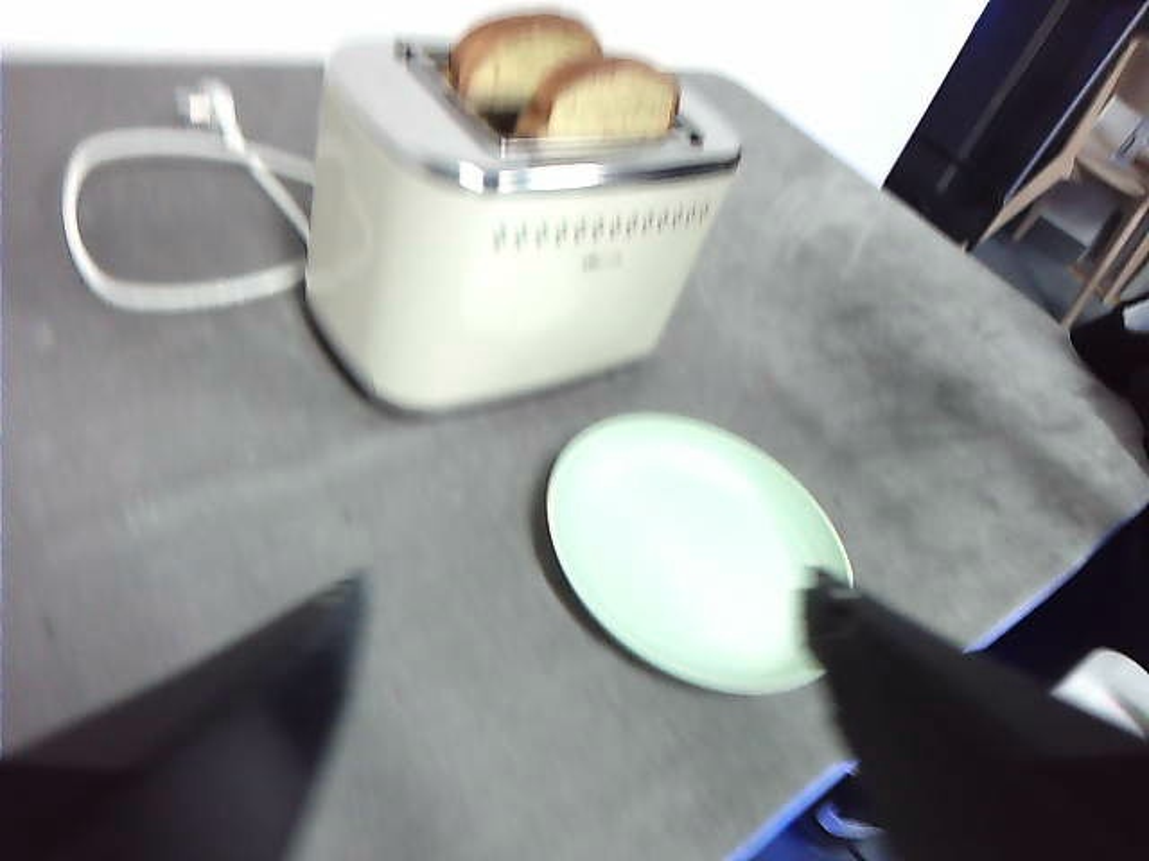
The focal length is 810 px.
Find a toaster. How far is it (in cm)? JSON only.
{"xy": [489, 264], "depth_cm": 44.4}
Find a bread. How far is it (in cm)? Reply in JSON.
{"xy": [600, 97], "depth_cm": 44.6}
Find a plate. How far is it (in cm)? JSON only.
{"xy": [688, 539], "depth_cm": 52.2}
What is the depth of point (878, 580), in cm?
55.8
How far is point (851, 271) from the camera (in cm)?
86.5
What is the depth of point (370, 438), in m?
0.507
